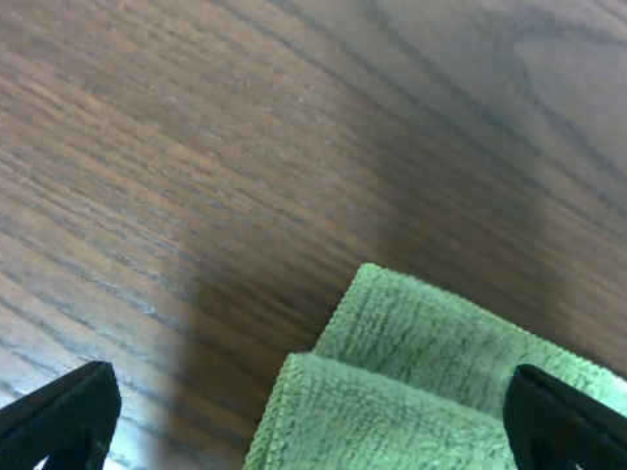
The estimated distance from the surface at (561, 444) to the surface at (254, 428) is 0.090 meters.
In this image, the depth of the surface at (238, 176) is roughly 0.151 meters.
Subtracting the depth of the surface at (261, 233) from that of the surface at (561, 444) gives -0.071 meters.
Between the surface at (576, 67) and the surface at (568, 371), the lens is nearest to the surface at (568, 371).
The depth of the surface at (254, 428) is 0.135 meters.
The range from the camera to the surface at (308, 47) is 0.166 meters.
